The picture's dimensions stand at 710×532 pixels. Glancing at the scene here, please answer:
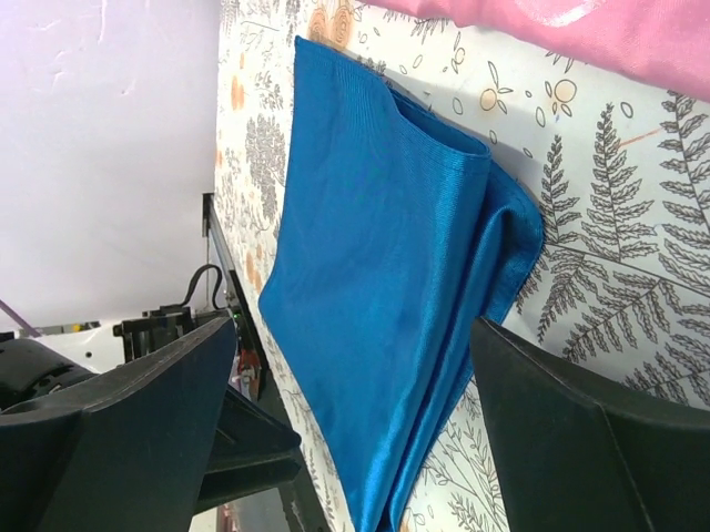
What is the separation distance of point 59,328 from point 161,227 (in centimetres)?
29.2

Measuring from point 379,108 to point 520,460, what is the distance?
0.570 feet

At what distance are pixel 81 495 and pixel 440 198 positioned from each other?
12.2cm

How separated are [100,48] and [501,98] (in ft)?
2.104

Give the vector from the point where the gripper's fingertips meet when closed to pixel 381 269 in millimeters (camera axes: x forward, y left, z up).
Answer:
(87, -15, 20)

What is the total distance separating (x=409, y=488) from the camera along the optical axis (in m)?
0.229

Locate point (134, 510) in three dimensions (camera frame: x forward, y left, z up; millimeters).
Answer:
(82, 42, -46)

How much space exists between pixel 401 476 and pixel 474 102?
0.183 metres

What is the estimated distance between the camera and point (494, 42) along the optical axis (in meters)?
0.158

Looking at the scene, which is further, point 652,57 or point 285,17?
point 285,17

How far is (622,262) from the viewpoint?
12.3cm

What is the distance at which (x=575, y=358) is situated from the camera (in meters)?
0.139

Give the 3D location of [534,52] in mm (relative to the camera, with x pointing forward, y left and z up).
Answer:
(143, -59, 73)

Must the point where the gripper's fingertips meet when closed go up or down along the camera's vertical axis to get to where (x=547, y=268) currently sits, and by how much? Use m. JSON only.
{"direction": "up", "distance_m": 0.020}

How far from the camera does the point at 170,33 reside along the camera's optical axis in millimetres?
612

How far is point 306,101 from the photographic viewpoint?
30.3cm

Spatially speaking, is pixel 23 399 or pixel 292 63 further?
pixel 292 63

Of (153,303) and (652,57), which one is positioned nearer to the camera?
(652,57)

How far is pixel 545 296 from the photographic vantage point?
0.148 m

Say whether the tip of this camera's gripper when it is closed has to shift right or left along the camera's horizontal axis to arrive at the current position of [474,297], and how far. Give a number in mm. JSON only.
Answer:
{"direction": "right", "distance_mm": 45}

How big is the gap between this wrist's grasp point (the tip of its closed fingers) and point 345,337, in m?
0.137

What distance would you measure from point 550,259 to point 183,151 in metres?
0.703

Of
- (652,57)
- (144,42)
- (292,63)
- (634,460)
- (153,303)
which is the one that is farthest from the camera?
(153,303)

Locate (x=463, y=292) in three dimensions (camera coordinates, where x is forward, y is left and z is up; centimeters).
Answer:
(16.1, -4.0, -0.8)

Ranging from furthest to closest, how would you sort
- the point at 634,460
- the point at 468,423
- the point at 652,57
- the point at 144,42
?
the point at 144,42 → the point at 468,423 → the point at 652,57 → the point at 634,460

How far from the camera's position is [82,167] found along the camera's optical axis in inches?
26.62

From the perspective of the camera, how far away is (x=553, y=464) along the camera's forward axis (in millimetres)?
87
